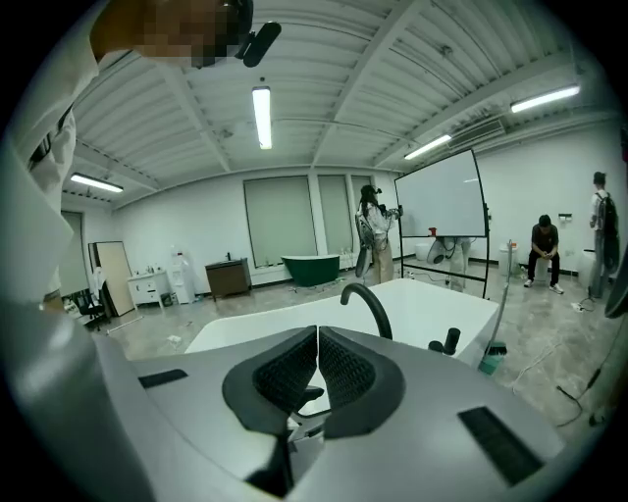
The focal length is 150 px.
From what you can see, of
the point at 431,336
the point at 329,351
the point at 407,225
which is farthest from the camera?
the point at 407,225

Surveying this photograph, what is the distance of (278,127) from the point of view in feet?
8.034

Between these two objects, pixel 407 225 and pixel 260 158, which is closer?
pixel 407 225

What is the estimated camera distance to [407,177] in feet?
6.977

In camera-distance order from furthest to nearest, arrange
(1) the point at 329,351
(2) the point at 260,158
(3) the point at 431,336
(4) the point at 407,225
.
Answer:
(2) the point at 260,158, (4) the point at 407,225, (3) the point at 431,336, (1) the point at 329,351

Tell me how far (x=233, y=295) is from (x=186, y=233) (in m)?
2.177

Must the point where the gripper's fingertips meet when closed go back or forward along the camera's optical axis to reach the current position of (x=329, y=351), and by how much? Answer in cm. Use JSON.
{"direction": "back", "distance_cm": 2.3}

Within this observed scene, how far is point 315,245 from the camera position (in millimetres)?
3998

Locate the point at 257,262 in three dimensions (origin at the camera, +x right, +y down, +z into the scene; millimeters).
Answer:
(-1541, 347, 3790)

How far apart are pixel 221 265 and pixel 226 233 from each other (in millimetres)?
858

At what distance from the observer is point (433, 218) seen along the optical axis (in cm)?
181.5

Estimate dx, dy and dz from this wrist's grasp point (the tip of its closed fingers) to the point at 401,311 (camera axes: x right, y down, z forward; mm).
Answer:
(619, 388, 816)

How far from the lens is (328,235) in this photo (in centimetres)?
402.6

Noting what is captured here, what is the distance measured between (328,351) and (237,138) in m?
3.807

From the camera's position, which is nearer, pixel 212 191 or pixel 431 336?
pixel 431 336

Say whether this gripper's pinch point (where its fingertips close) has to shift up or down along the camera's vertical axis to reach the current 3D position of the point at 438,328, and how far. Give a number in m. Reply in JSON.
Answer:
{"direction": "down", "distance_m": 0.416}

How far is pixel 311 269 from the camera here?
10.400 feet

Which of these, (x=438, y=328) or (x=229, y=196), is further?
(x=229, y=196)

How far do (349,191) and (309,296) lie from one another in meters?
3.026

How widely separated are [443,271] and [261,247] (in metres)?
3.867

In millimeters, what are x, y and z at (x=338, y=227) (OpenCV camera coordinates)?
(627, -594, 4068)

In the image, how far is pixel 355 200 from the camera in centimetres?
411.5

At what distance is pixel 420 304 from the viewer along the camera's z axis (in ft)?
3.047

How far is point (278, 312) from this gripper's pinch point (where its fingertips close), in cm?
98.0

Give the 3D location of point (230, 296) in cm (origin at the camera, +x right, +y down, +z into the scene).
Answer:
(-222.7, 123.8, 346.7)

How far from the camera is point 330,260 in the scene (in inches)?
129.32

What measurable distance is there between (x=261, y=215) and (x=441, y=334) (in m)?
4.004
